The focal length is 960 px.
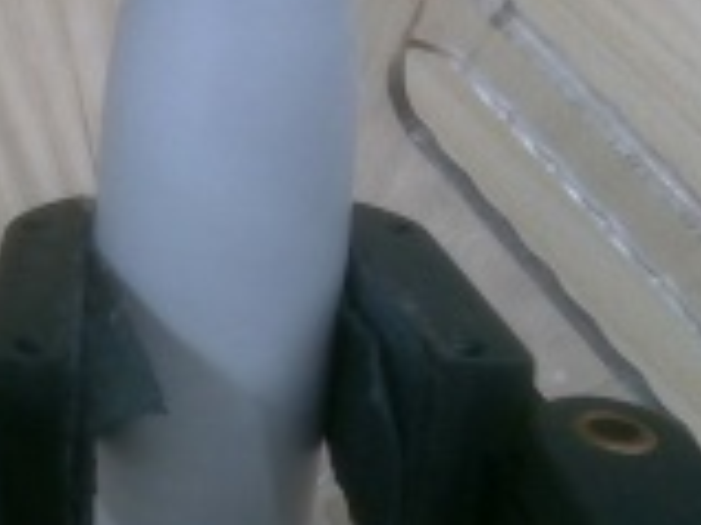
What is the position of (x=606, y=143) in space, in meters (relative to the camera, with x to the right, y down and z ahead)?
(0.051, -0.025, 0.216)

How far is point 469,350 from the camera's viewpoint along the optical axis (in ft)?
0.250

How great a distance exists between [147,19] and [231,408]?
0.034 m

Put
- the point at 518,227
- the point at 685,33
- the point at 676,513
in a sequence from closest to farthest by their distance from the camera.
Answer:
the point at 676,513
the point at 518,227
the point at 685,33

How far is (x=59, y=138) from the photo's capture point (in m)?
0.194

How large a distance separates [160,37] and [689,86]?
0.174m

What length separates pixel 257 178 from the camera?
0.077 metres

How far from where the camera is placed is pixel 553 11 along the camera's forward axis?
0.225 meters

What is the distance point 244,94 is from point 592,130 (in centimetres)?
15.4

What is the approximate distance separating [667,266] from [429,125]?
54mm

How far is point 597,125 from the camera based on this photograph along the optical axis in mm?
217

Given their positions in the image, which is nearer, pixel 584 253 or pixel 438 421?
pixel 438 421

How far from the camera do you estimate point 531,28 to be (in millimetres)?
223

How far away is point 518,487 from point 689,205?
15.3 cm

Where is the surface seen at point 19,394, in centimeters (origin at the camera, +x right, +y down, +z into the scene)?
(-2.4, 1.0, 6.7)

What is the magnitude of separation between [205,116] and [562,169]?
0.148 m

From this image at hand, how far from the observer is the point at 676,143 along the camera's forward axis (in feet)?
0.719

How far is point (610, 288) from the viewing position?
20.6cm

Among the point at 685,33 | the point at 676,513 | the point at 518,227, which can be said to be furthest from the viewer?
the point at 685,33

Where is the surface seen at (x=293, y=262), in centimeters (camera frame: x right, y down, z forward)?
(-0.5, 0.0, 8.1)

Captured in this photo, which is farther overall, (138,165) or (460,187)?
(460,187)

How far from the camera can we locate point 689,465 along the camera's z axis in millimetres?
72
